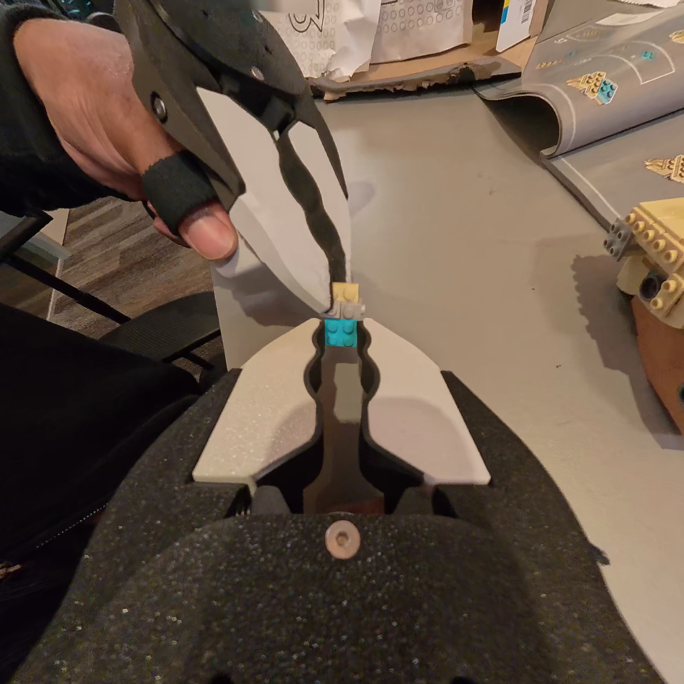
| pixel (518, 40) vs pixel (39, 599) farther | pixel (518, 40) |
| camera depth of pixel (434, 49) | 11.6 inches |
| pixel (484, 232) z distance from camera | 7.6 inches |
